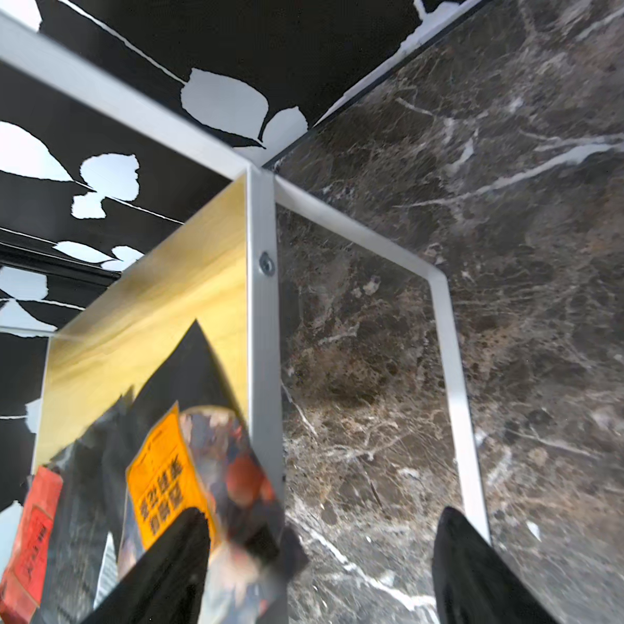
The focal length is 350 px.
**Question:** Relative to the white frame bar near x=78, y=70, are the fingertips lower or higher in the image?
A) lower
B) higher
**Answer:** A) lower

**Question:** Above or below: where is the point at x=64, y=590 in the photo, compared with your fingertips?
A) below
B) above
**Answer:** A) below

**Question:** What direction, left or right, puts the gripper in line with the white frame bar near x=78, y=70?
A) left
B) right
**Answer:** A) left

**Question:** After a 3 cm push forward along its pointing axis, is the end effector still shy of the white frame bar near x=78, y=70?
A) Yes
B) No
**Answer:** A) Yes

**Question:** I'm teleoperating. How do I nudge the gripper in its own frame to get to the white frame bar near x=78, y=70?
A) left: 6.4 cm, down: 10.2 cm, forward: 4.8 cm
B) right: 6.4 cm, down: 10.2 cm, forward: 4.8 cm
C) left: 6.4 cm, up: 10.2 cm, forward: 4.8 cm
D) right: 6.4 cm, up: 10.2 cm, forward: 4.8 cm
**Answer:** C) left: 6.4 cm, up: 10.2 cm, forward: 4.8 cm

